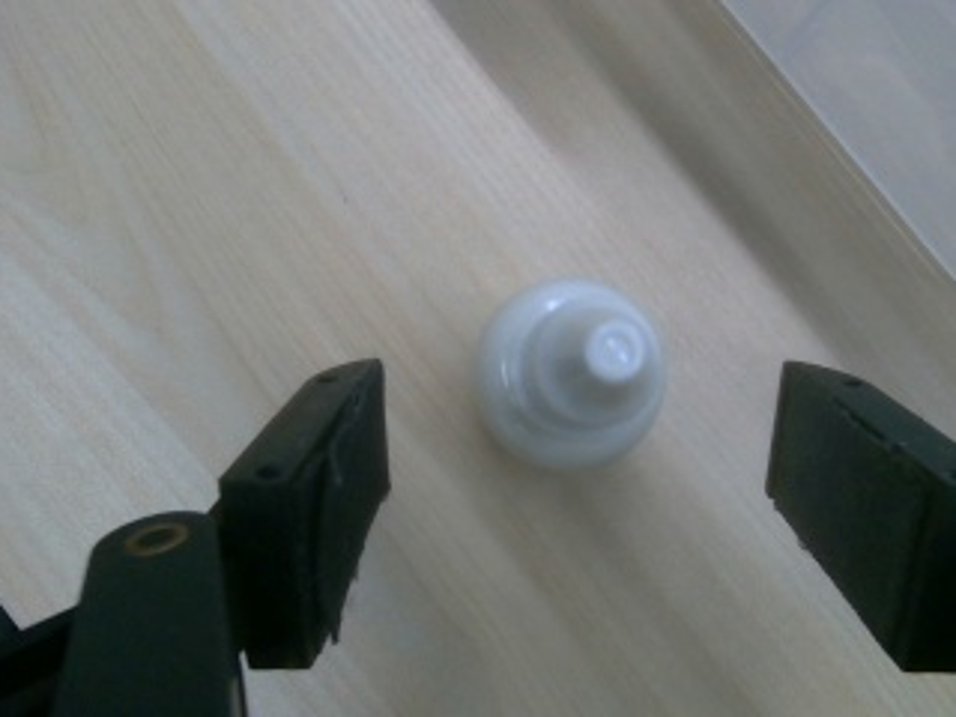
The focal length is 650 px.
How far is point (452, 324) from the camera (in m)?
0.15
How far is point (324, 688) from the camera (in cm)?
14.4
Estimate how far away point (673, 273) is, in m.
0.15
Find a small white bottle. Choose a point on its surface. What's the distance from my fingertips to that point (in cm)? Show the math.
Where the fingertips would meet: pixel (570, 396), depth ≈ 11.2 cm
Small white bottle: pixel (575, 422), depth ≈ 14.9 cm
Ahead = object depth - fingertip depth = 14.9 - 11.2 = 3.7 cm
Right of the fingertips ≈ 0.4 cm
Down from the fingertips ≈ 0.8 cm
Total distance = √(ahead² + right² + down²) = √(3.7² + 0.4² + 0.8²) = 3.8 cm
